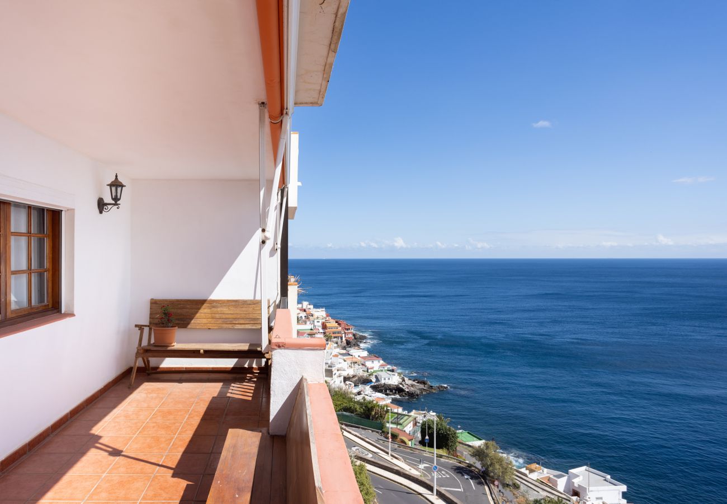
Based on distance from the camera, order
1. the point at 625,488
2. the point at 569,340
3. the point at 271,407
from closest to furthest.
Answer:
the point at 271,407
the point at 625,488
the point at 569,340

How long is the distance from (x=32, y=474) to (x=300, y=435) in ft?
7.18

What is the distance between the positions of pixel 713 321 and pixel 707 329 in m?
5.33

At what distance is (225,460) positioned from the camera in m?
2.05

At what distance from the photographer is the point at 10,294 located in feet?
9.23

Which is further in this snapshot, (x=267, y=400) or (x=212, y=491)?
(x=267, y=400)

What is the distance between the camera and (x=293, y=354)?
2229mm

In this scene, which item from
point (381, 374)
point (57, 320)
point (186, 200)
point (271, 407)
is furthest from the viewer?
point (381, 374)

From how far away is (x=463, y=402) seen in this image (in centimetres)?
2327

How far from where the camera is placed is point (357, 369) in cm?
2800

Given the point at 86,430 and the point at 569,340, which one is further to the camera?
the point at 569,340

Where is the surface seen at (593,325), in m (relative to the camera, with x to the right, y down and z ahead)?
(25.14, 7.97, 41.81)

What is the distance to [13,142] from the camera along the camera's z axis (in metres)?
2.55

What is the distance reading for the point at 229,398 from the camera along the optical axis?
389 cm

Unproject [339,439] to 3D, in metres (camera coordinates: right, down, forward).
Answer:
(-0.09, 0.67, 1.37)

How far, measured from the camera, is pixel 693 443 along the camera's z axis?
19453 millimetres

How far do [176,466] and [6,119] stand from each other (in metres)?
2.55

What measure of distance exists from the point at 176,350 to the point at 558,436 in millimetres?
22059

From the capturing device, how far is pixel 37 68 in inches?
70.3

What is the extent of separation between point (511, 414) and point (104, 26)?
81.6 feet

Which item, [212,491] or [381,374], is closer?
[212,491]

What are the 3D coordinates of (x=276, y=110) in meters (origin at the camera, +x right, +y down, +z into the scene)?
(-0.45, -0.74, 2.00)

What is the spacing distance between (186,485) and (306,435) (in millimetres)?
1576
